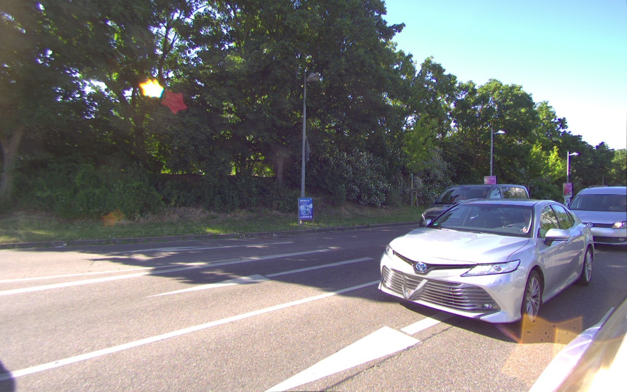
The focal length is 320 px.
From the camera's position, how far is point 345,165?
67.2 ft

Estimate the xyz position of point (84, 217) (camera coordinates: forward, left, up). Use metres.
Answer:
(11.49, 7.98, -0.87)

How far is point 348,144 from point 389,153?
167 inches

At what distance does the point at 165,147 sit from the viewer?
1744 centimetres

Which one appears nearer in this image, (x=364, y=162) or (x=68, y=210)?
(x=68, y=210)

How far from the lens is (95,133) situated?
1568 cm

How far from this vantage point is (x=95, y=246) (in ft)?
29.4

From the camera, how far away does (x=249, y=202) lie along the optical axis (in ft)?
50.2

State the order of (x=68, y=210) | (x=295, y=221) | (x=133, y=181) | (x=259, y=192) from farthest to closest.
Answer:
(x=259, y=192)
(x=295, y=221)
(x=133, y=181)
(x=68, y=210)

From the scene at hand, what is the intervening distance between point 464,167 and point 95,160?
32.3 meters

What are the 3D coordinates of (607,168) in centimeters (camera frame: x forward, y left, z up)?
(4849, -4457, 346)

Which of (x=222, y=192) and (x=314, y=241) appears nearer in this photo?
(x=314, y=241)

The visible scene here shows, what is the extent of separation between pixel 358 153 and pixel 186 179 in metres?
12.6

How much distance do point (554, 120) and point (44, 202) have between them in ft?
187

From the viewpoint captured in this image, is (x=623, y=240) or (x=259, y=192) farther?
(x=259, y=192)

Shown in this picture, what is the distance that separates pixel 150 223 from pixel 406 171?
62.7 feet

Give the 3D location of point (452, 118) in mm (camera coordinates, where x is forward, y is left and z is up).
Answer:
(33925, -14962, 7462)

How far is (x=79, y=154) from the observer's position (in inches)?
542

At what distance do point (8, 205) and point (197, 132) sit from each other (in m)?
6.64

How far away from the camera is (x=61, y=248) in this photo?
8.49m

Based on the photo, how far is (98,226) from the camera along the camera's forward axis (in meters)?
10.9

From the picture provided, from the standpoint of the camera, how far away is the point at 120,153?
46.2 ft

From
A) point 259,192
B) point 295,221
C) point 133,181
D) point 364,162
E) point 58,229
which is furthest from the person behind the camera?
point 364,162
